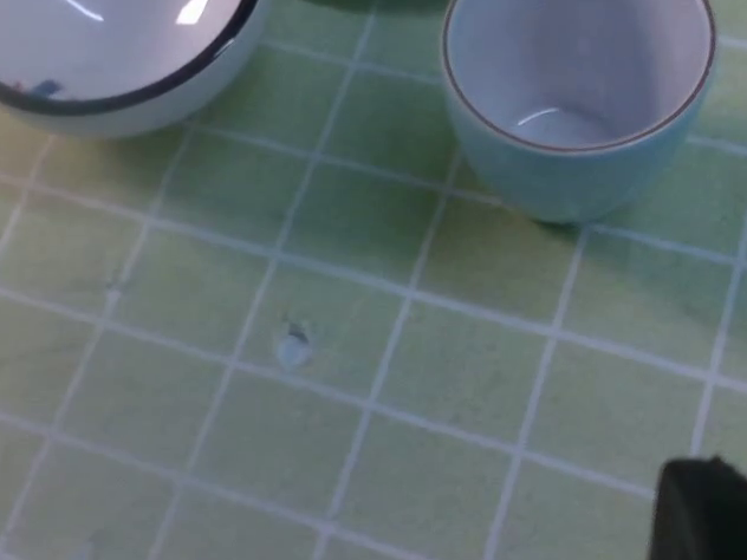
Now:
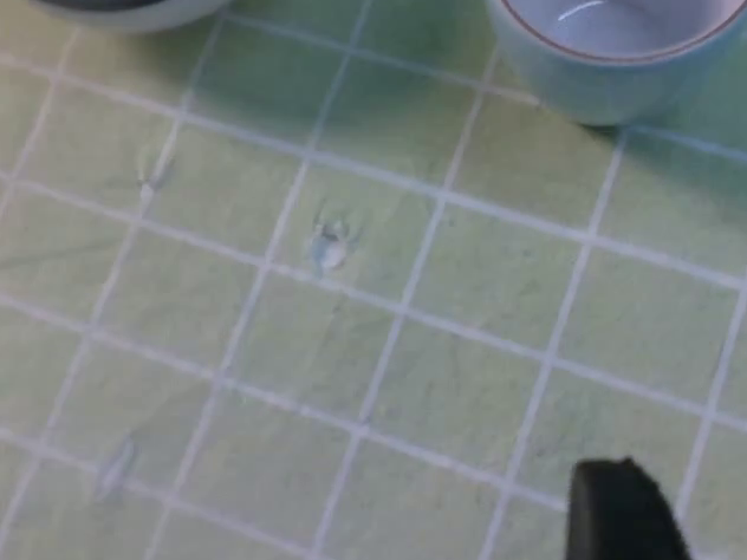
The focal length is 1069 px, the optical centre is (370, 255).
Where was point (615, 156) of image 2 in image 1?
[576, 254]
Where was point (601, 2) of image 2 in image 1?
[555, 110]
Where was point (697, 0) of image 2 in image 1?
[645, 101]
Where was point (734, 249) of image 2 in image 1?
[697, 342]
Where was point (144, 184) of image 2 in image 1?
[111, 287]
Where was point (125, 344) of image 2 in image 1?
[88, 446]
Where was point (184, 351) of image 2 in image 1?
[148, 452]
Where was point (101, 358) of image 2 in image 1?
[62, 461]
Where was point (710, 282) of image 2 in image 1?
[675, 374]
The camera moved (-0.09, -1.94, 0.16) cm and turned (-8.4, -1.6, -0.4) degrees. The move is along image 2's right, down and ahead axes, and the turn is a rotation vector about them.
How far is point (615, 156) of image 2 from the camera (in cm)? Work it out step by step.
Same point in image 1: (576, 254)
Lens distortion: small
Without the rotation = (576, 254) rotated by (8.4, 1.6, 0.4) degrees = (610, 97)
Parallax in y = 97 - 156 = -59 px
Pixels from centre = 97 - 255 = -158 px
Depth = (focal length × move down - pixels from centre × move ahead) / parallax = (1069 × (-1.94) - (-158) × 0.16) / (-59) = (-2073.86 - (-25.28)) / (-59) = -2048.58 / (-59) = 34.7 cm
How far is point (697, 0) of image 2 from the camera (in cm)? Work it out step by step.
Same point in image 1: (645, 101)
Lens distortion: small
Without the rotation = (645, 101) rotated by (8.4, 1.6, 0.4) degrees = (688, -63)
Parallax in y = -63 - 0 = -63 px
Pixels from centre = -63 - 255 = -318 px
Depth = (focal length × move down - pixels from centre × move ahead) / parallax = (1069 × (-1.94) - (-318) × 0.16) / (-63) = (-2073.86 - (-50.88)) / (-63) = -2022.98 / (-63) = 32.1 cm
